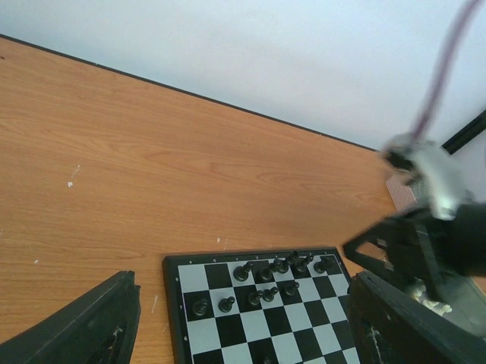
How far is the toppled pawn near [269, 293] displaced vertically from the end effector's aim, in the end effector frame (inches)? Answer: down 8.2 inches
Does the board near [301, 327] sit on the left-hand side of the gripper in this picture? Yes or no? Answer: no
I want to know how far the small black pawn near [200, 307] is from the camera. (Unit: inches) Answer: 12.8 inches
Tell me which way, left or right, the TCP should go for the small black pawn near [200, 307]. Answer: left
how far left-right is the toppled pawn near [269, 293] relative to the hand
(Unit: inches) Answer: right 1.2 inches
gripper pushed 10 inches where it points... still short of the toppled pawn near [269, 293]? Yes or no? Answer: no
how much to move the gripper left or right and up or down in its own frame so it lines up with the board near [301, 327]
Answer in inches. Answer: right 2.8 inches / down 9.5 inches
